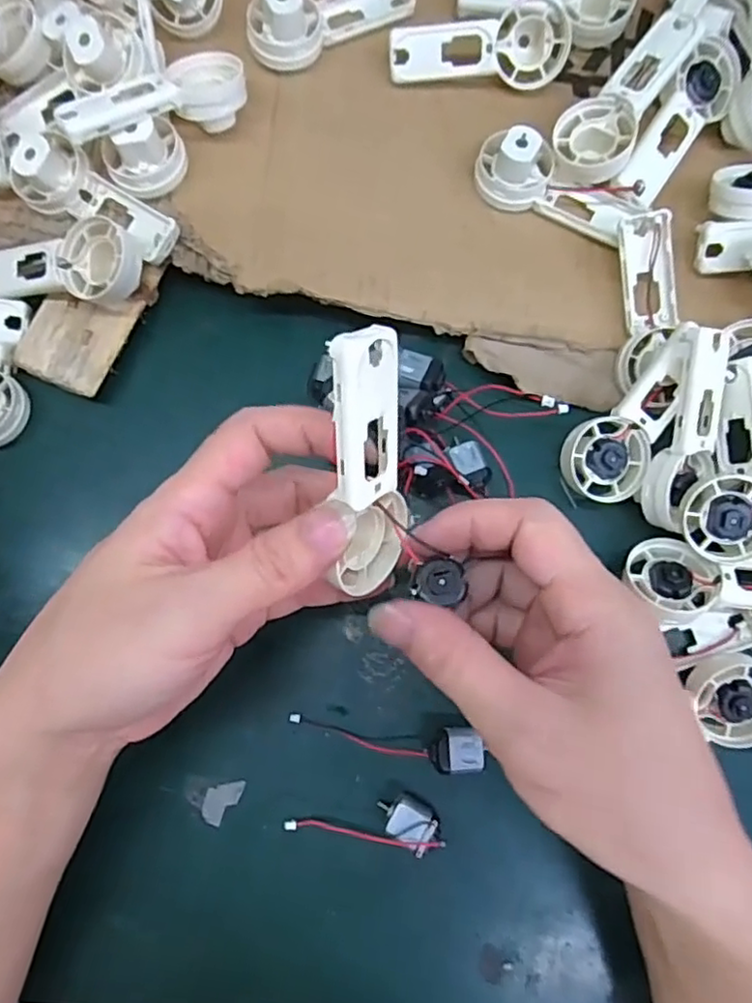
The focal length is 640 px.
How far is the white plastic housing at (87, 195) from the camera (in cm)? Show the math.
Edge pixels: (9, 157), (179, 235)
Actual span ≈ 9.4 cm
Span in pixels = √((179 − 9)² + (235 − 157)²) = 187 px
Distance = focal length × actual span / span in pixels = 640 × 9.4 / 187 = 32.2 cm
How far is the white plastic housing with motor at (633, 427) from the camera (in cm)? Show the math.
Edge pixels: (686, 323), (596, 502)
Actual span ≈ 9.5 cm
Span in pixels = √((686 − 596)² + (502 − 323)²) = 200 px
Distance = focal length × actual span / span in pixels = 640 × 9.5 / 200 = 30.4 cm
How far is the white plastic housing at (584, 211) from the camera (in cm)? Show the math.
Edge pixels: (480, 147), (617, 236)
Actual span ≈ 8.3 cm
Span in pixels = √((617 − 480)² + (236 − 147)²) = 163 px
Distance = focal length × actual span / span in pixels = 640 × 8.3 / 163 = 32.6 cm
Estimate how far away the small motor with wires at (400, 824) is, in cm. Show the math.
Edge pixels: (291, 819), (442, 848)
Actual span ≈ 7.0 cm
Span in pixels = √((442 − 291)² + (848 − 819)²) = 154 px
Distance = focal length × actual span / span in pixels = 640 × 7.0 / 154 = 29.1 cm
